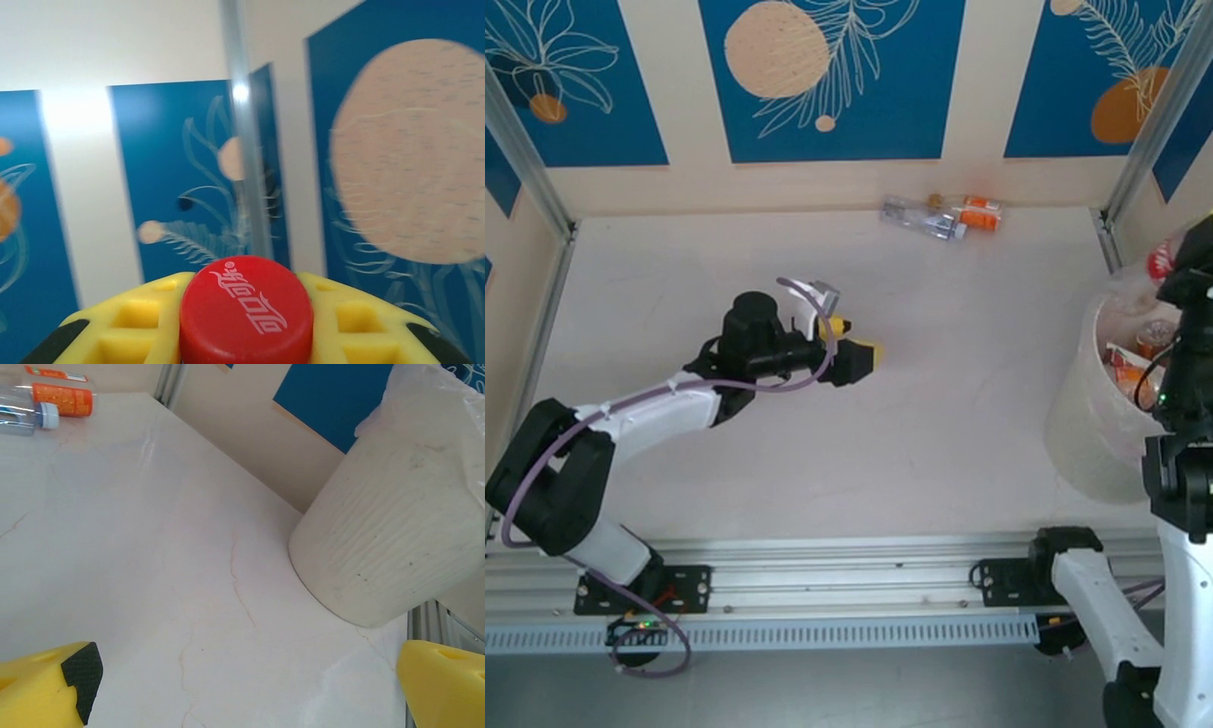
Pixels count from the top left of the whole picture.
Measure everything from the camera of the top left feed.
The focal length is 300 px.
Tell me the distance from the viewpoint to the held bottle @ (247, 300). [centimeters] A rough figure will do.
Around 7 cm.
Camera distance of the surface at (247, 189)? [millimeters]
Around 696 mm.
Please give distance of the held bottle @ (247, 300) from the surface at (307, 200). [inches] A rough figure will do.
Around 18 in.
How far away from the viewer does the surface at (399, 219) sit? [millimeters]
Around 339 mm.
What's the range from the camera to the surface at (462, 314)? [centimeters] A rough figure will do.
Around 29 cm.
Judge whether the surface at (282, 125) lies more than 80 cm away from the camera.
No.
